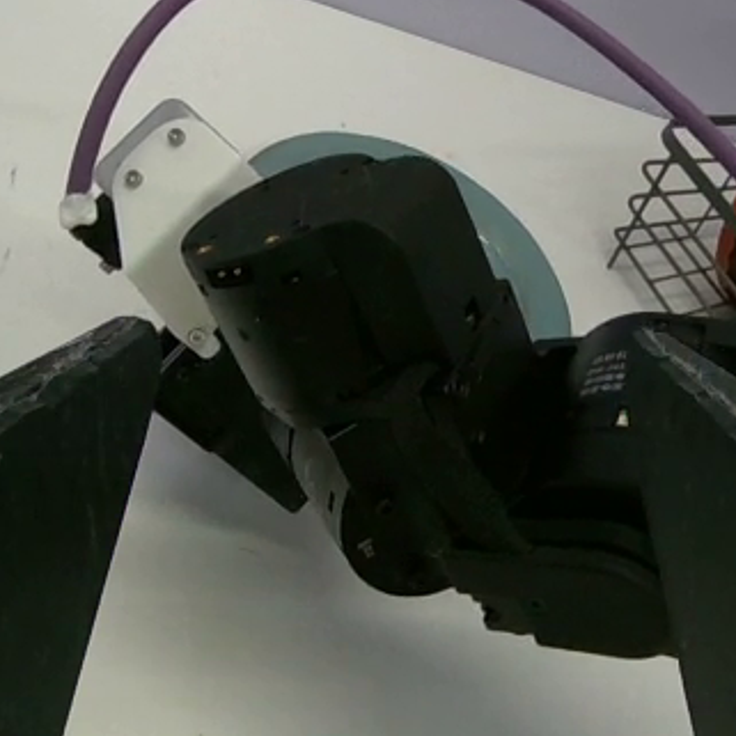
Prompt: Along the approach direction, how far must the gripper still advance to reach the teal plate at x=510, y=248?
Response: 286mm.

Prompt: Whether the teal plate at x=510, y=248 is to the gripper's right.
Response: Yes.

